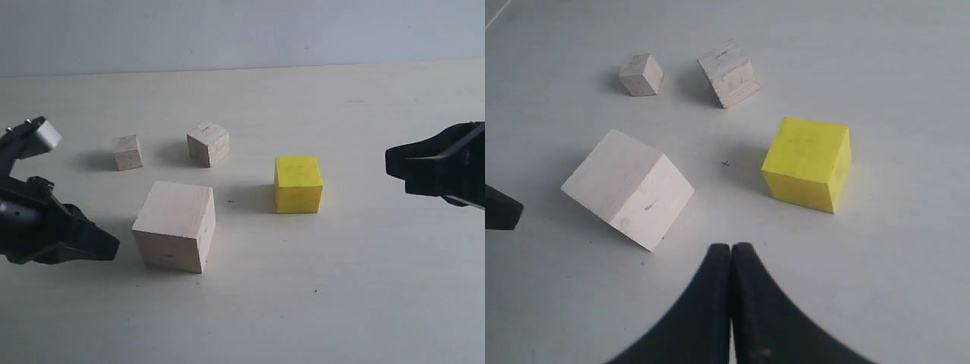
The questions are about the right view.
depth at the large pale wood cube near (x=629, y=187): 34.1cm
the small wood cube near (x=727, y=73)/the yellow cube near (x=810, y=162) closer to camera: the yellow cube
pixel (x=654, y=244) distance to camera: 39.3cm
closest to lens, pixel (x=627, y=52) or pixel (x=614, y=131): pixel (x=614, y=131)
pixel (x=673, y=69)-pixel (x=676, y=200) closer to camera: pixel (x=676, y=200)
